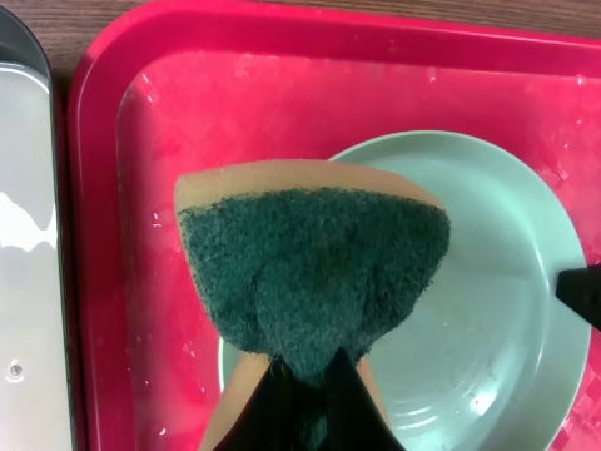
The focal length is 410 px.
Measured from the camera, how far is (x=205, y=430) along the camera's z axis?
17.8 centimetres

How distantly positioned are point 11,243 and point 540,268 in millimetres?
243

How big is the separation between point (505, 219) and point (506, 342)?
0.07 metres

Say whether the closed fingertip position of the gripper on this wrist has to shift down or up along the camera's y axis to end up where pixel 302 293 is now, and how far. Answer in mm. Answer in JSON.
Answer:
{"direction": "up", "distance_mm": 20}

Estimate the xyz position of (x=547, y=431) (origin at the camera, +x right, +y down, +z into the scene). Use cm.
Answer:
(12.5, 10.4, 19.9)

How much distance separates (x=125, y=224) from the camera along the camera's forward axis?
167 mm

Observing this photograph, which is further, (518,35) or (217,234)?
(518,35)

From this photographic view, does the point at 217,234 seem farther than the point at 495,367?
No

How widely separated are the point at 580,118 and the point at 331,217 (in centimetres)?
20.7

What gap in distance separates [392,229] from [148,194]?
0.12m

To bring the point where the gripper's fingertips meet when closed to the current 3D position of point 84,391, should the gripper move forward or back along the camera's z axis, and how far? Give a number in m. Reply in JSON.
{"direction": "forward", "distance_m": 0.060}

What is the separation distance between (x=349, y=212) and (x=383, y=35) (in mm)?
123

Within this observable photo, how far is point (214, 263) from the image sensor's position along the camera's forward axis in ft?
0.28

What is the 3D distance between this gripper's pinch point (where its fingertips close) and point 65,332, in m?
0.10

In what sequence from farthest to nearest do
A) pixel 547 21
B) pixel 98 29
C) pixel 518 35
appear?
pixel 547 21 > pixel 518 35 > pixel 98 29

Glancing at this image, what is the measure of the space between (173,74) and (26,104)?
0.06 m

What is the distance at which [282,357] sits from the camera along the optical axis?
0.09 m

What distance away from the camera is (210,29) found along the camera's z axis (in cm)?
16.2

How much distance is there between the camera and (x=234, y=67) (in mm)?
174

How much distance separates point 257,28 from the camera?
165 millimetres

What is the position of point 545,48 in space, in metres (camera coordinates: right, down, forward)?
(0.121, -0.087, 0.194)

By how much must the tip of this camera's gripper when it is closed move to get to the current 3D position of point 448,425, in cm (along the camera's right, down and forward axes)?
(7.5, 7.0, 11.2)

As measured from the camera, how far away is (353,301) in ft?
0.29

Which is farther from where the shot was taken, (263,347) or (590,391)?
(590,391)

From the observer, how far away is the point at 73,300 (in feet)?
0.49

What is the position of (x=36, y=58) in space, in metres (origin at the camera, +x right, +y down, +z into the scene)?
(-0.088, -0.056, 0.138)

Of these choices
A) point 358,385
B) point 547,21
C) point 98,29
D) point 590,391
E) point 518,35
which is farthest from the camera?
point 590,391
